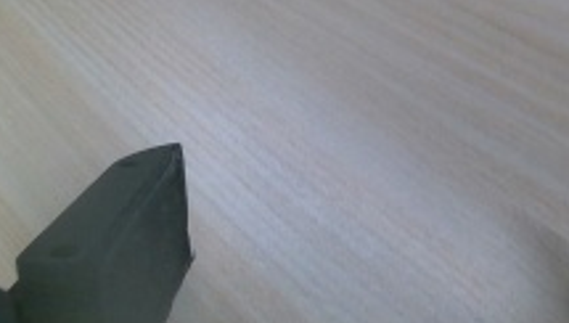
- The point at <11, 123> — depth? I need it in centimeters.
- Around 15.1 cm.
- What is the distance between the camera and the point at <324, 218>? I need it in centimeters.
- About 12.6 cm from the camera.
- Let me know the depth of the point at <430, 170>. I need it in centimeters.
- Close to 12.7 cm.
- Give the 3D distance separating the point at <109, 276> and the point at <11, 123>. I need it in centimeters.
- Straight line: 9.7 cm.
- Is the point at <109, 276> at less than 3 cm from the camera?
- No.
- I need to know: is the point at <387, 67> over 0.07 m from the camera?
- Yes.
